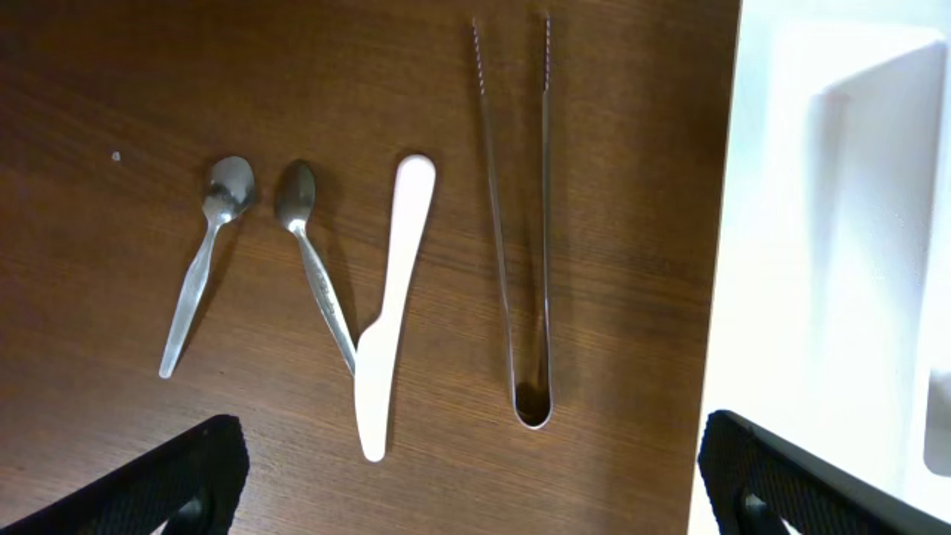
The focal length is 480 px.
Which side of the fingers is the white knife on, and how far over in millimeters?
left 56 mm
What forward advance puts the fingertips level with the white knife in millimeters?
roughly 159 mm
